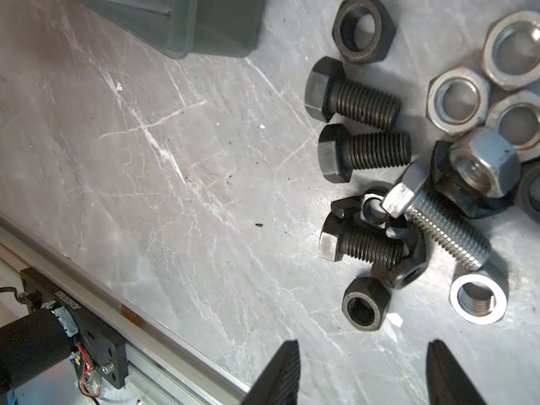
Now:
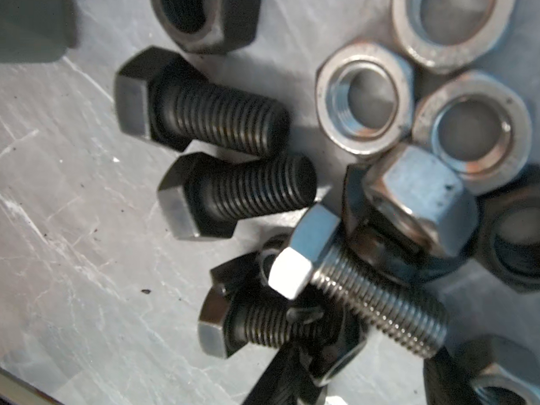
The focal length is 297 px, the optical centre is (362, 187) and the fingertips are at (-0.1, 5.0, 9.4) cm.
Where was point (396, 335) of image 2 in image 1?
[454, 252]
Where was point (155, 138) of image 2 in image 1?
[322, 111]
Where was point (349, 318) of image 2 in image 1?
[422, 242]
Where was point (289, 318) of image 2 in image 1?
[386, 234]
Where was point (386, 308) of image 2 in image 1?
[452, 232]
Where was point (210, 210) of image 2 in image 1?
[346, 159]
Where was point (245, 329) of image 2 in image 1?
[349, 245]
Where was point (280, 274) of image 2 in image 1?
[392, 198]
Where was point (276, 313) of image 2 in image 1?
[370, 238]
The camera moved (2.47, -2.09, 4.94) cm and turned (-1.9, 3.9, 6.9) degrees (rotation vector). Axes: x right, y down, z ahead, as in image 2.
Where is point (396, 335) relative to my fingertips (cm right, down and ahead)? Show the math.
Same point in image 1: (454, 252)
Lens distortion: small
Corrected for the turn = (454, 252) rotated by (1.9, -3.9, -6.9) degrees = (438, 231)
Parallax in y = 231 - 335 = -104 px
Pixels from centre = 231 - 187 = 44 px
Depth = (focal length * move down - pixels from centre * move ahead) / parallax = (297 * (-2.09) - 44 * 4.94) / (-104) = (-620.73 - 217.36) / (-104) = -838.09 / (-104) = 8.1 cm
Right of the camera ~ 0.9 cm
Down from the camera ~ 3.8 cm
Offset = (right, down, depth) - fingertips = (0.9, 3.8, 8.1) - (-0.1, 5.0, 9.4) = (1.0, -1.2, -1.3) cm
Between the fingers? maybe
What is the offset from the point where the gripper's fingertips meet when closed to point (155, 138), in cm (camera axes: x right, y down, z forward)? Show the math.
Same point in image 1: (322, 111)
Lens distortion: small
Corrected for the turn = (322, 111) rotated by (1.9, -3.9, -6.9) degrees = (291, 106)
Parallax in x = 291 - 155 = 136 px
Pixels from centre = 291 - 362 = -71 px
Depth = (focal length * move right - pixels from centre * move ahead) / parallax = (297 * 2.47 - (-71) * 4.94) / 136 = (733.59 - (-350.74)) / 136 = 1084.33 / 136 = 8.0 cm
Right of the camera = (x - centre x) * depth / focal length = (155 - 362) * 8.0 / 297 = -5.6 cm
Down from the camera = (y - centre y) * depth / focal length = (138 - 187) * 8.0 / 297 = -1.3 cm
Offset = (right, down, depth) - fingertips = (-5.6, -1.3, 8.0) - (-0.1, 5.0, 9.4) = (-5.5, -6.3, -1.4) cm
Between the fingers? no
